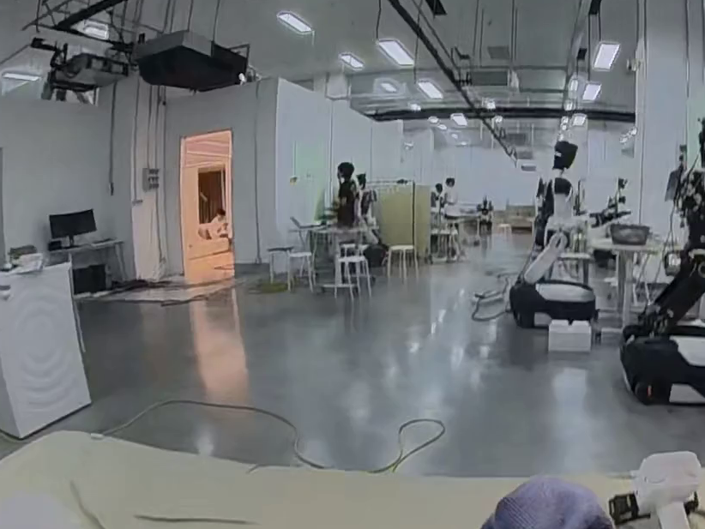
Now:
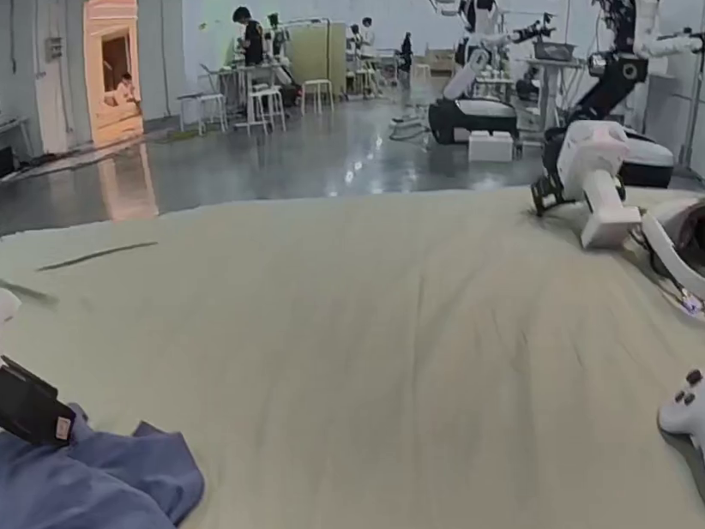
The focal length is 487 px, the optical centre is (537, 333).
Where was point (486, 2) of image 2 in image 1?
[563, 186]
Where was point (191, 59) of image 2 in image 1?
[282, 212]
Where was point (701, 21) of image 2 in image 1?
out of view
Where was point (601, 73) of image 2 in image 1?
[677, 272]
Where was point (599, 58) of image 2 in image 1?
[675, 257]
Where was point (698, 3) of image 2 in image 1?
out of view
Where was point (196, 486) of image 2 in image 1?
out of view
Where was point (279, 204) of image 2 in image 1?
[367, 487]
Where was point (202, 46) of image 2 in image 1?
[293, 200]
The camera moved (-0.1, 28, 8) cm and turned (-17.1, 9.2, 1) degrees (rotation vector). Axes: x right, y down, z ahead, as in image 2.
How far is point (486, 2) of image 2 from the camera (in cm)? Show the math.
In image 1: (563, 186)
Lens distortion: too large to triangulate
Depth ≈ 308.9 cm
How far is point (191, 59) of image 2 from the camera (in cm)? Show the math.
In image 1: (282, 212)
Lens distortion: too large to triangulate
Depth ≈ 463.8 cm
